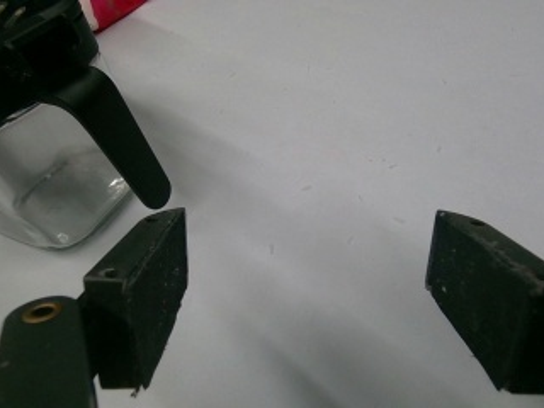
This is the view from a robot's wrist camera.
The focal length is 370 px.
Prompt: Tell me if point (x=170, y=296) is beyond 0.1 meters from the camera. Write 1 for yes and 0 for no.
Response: 0

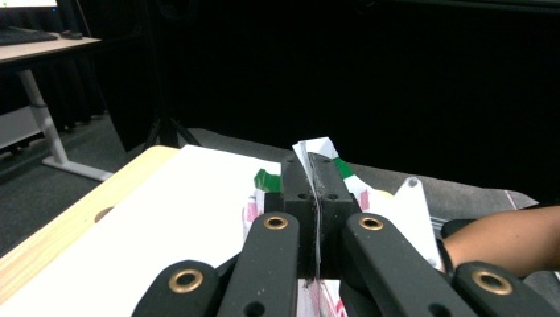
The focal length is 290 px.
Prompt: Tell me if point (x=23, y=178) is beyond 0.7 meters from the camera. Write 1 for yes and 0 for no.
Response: 1

